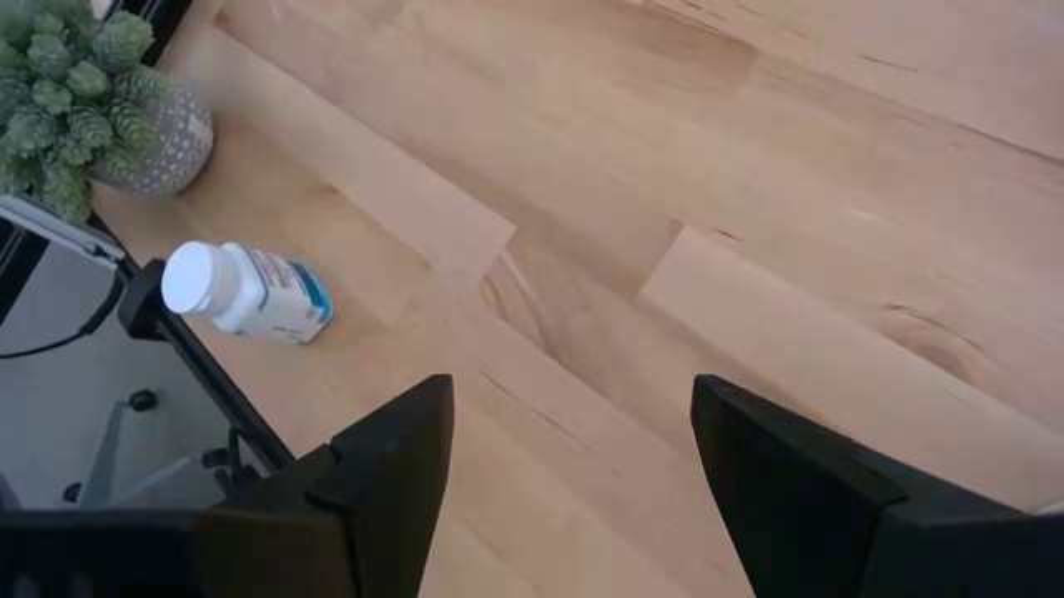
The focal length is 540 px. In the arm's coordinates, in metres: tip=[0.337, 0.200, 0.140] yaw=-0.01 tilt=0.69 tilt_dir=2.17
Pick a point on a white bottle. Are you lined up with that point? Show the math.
White bottle: at (230, 283)
Where the gripper would land, going straight down: (697, 401)
Error right in the picture: about -0.225 m
Error up in the picture: about 0.062 m
Picture right, in the arm's axes = (cos(yaw), sin(yaw)) = (cos(-0.01), sin(-0.01)) = (1.000, -0.010)
Picture up, in the arm's axes = (-sin(yaw), cos(yaw)) = (0.010, 1.000)
Move = error right * picture right + error up * picture up = -0.225 * (1.000, -0.010) + 0.062 * (0.010, 1.000) = (-0.224, 0.064) m
Goal = tip + move = (0.337, 0.200) + (-0.224, 0.064) = (0.113, 0.264) m
Distance to move = sqrt((-0.224)^2 + 0.064^2) = 0.233 m
Lined up (within 0.02 m)? 0.233 >= 0.02, so no
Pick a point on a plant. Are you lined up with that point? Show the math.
Plant: at (78, 90)
Where the gripper would land, going straight down: (697, 401)
Error right in the picture: about -0.338 m
Error up in the picture: about 0.187 m
Picture right, in the arm's axes = (cos(yaw), sin(yaw)) = (cos(-0.01), sin(-0.01)) = (1.000, -0.010)
Picture up, in the arm's axes = (-sin(yaw), cos(yaw)) = (0.010, 1.000)
Move = error right * picture right + error up * picture up = -0.338 * (1.000, -0.010) + 0.187 * (0.010, 1.000) = (-0.336, 0.190) m
Goal = tip + move = (0.337, 0.200) + (-0.336, 0.190) = (0.001, 0.390) m
Distance to move = sqrt((-0.336)^2 + 0.190^2) = 0.386 m
Lined up (within 0.02 m)? 0.386 >= 0.02, so no
